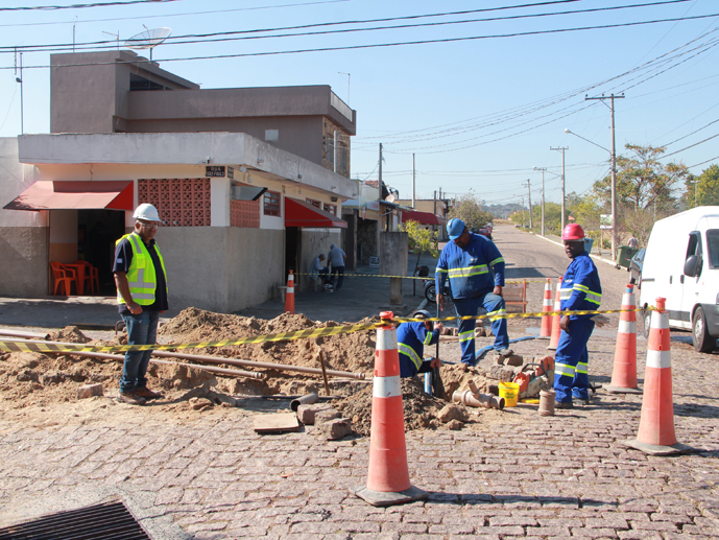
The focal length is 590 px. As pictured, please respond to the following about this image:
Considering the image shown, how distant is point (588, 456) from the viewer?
14.1ft

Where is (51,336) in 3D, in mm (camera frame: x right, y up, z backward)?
(-3858, -837, -7391)

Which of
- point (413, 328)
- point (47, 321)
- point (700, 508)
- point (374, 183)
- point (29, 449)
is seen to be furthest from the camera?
point (374, 183)

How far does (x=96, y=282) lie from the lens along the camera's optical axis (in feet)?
52.8

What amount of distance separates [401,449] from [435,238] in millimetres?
48039

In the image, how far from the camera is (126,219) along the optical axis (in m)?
13.9

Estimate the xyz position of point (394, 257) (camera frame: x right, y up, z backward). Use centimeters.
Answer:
(99, 35, -1638)

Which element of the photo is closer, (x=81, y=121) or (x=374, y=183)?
(x=81, y=121)

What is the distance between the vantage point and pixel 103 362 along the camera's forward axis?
6.71m

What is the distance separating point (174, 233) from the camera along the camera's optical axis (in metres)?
13.6

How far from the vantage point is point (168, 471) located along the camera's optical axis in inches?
158

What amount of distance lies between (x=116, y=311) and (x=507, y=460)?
10.9 meters

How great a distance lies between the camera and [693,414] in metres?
5.59

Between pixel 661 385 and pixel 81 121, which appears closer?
pixel 661 385

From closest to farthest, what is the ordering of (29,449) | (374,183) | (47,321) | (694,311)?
(29,449) → (694,311) → (47,321) → (374,183)

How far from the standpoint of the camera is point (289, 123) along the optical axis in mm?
25725

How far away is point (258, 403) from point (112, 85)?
2517cm

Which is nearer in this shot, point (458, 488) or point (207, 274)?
point (458, 488)

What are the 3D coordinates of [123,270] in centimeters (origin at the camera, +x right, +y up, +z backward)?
(-223, 0, -557)

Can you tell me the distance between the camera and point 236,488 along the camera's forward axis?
3709mm

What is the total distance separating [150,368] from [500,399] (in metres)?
3.78

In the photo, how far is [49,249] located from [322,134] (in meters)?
13.5

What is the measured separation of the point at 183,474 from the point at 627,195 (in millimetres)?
46436
